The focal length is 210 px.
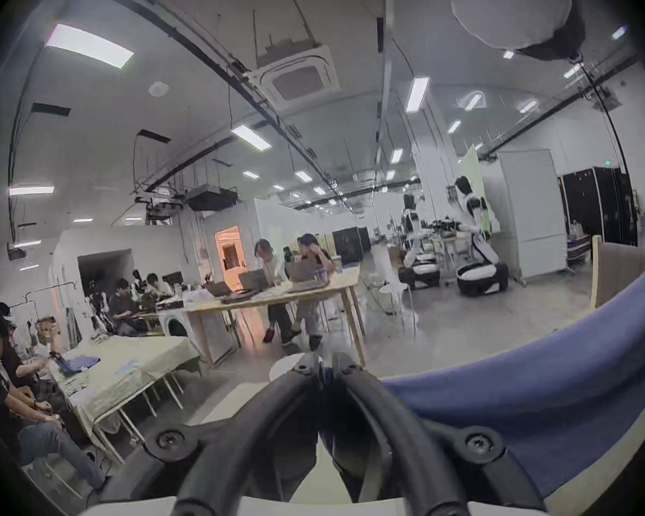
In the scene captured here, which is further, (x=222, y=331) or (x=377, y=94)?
(x=377, y=94)

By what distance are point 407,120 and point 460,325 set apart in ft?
17.970

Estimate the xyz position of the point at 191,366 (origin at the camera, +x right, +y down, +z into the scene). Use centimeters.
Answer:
(-117.8, 96.3, 152.7)

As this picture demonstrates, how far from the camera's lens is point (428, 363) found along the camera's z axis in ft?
4.671

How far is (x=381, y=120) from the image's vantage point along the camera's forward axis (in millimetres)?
5409

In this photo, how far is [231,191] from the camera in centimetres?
651.9

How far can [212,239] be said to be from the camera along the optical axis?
7138mm

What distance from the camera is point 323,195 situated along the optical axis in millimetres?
8586

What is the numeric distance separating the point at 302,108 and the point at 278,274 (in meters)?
5.445

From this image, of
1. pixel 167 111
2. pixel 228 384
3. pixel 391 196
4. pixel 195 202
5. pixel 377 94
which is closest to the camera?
pixel 228 384

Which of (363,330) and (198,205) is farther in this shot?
(198,205)

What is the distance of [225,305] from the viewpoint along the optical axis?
1.731m

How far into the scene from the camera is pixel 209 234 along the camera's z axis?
7.134m

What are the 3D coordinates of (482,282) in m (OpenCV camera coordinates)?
(1.996, 0.287, 2.186)

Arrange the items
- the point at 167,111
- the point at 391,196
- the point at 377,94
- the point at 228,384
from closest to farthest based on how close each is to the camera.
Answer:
the point at 228,384 < the point at 167,111 < the point at 377,94 < the point at 391,196

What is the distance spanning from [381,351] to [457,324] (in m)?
0.861

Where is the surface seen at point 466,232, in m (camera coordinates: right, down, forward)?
(1.913, -0.352, 2.421)

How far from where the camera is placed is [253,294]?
1.840m

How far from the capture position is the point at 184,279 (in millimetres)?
6353

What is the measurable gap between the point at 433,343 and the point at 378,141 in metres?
7.752

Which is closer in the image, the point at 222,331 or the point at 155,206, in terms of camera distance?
the point at 222,331

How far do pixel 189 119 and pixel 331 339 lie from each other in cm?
611.3

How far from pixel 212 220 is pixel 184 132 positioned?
3.314 m
